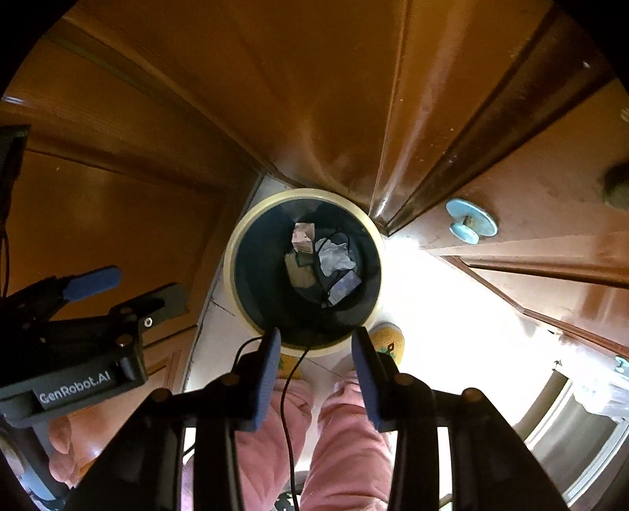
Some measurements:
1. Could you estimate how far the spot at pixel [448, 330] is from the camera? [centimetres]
It's about 48.3 cm away.
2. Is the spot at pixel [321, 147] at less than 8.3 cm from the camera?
No.
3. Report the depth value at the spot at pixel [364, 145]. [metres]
Its depth is about 0.140 m.
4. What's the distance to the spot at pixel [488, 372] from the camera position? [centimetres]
46.8 cm from the camera.
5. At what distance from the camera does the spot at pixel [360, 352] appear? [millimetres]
About 102 mm.
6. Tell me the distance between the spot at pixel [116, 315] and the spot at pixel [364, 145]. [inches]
roughly 6.8 in
